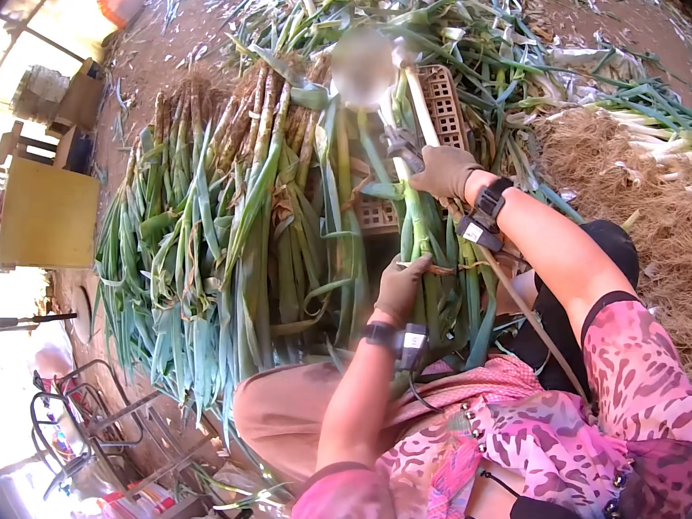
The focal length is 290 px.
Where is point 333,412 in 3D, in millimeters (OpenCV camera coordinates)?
(-20, 202, 349)

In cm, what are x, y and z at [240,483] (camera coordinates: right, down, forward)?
(-51.0, 102.4, 98.2)

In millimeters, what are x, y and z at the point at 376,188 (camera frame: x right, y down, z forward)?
(59, -141, 568)

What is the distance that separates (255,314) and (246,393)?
0.155 meters

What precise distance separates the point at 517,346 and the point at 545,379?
89 mm

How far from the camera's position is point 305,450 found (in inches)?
14.72

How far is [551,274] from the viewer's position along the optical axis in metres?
0.278

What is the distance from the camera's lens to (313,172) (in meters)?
0.655

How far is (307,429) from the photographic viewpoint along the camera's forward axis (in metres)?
0.372

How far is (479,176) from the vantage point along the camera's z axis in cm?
34.3

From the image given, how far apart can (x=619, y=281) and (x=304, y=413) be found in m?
0.447

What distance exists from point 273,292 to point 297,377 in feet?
0.607

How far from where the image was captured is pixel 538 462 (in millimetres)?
144

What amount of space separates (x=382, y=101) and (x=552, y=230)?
1.536 ft

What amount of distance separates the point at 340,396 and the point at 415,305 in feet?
0.631

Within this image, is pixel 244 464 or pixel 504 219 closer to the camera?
pixel 504 219

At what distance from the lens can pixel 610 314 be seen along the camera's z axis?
18.0 cm

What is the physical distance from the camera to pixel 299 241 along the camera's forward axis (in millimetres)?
583

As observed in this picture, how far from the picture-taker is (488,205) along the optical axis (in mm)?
327
